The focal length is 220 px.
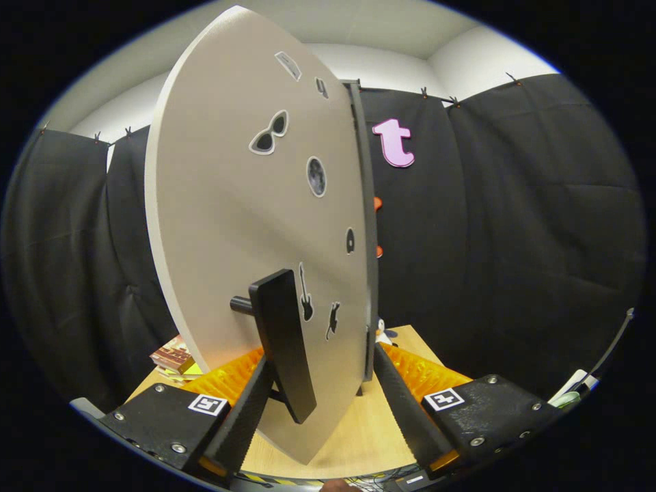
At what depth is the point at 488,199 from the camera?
0.82m

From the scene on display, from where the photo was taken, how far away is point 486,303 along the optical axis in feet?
2.76

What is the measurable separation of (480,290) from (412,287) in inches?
13.94

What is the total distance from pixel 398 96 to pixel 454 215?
73.0 cm

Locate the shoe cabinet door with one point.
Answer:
(236, 205)

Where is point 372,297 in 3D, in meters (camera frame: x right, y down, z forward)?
(0.090, 0.118, 0.430)

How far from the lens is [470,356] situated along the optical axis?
87.3 cm

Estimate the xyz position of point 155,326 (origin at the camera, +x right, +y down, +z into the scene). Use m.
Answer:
(-0.877, 0.461, 0.812)

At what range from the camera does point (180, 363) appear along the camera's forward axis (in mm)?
503

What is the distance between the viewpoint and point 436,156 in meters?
0.88

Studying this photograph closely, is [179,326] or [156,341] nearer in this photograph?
[179,326]

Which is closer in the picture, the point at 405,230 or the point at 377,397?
the point at 377,397

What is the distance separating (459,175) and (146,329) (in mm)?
1766

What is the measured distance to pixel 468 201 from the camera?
0.90m

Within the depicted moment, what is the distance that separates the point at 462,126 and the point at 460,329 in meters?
1.21

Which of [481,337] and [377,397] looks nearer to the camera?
[377,397]

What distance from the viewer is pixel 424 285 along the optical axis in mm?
966

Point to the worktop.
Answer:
(359, 430)

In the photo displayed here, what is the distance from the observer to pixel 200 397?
0.07m
